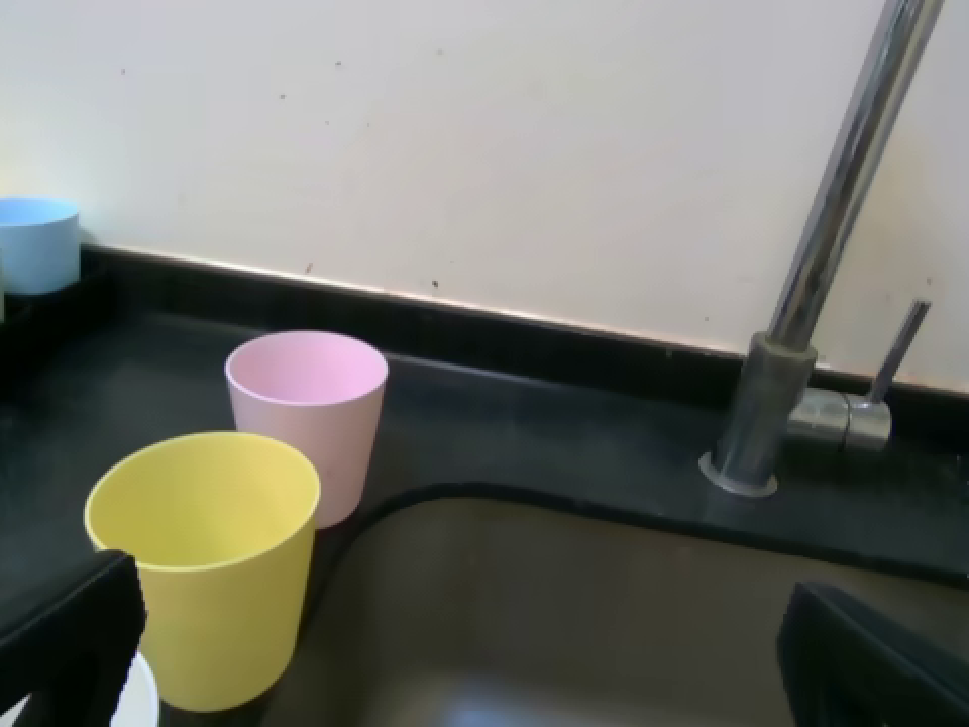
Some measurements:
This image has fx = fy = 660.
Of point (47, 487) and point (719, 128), point (719, 128) is higher.
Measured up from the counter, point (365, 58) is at 20.7 centimeters.
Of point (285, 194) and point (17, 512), point (285, 194) is higher.
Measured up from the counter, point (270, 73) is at 19.0 centimeters.
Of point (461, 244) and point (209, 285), point (209, 285) is lower.
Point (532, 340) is 3.2 centimeters above the counter.
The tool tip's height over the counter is 16.0 centimeters.
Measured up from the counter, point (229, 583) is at 7.1 centimeters.
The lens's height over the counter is 23.6 centimeters.
